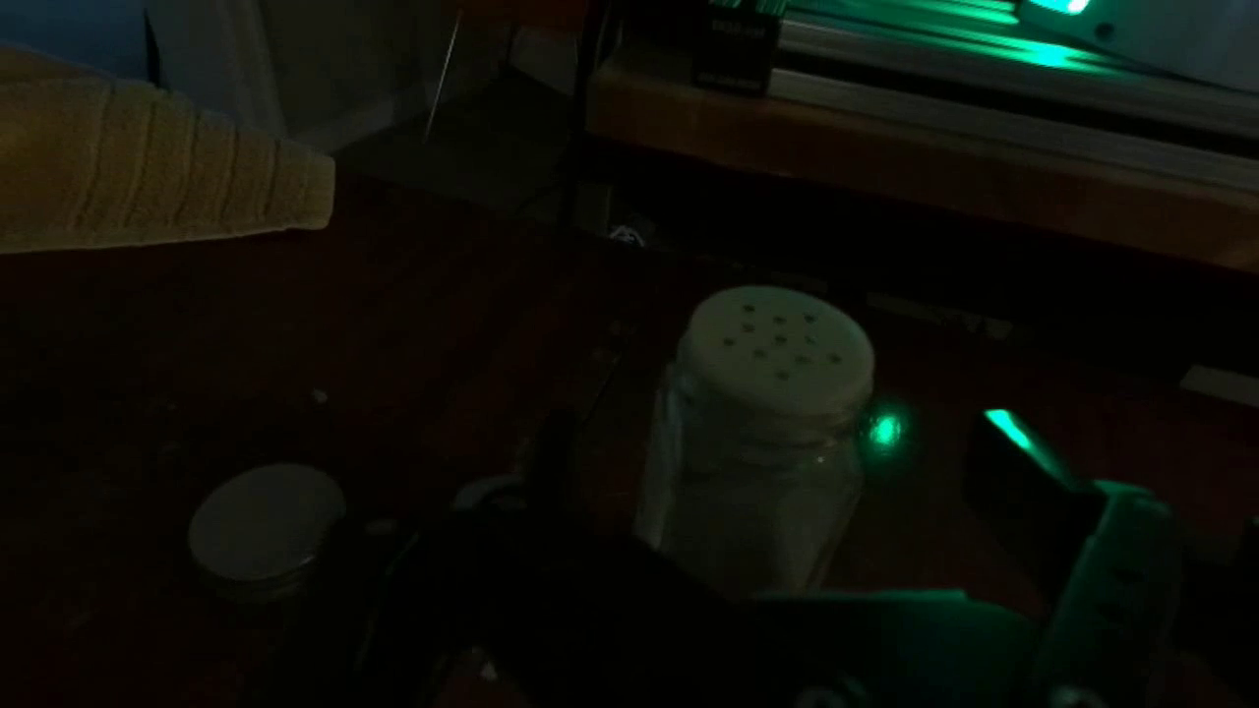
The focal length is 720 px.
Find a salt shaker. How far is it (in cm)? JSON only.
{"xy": [768, 442], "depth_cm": 14.4}
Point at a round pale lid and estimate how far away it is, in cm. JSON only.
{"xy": [268, 522], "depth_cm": 21.7}
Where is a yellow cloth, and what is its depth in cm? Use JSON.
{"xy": [157, 171], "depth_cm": 36.4}
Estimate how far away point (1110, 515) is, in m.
0.11
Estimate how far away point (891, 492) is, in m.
0.27
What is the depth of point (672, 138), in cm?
36.9
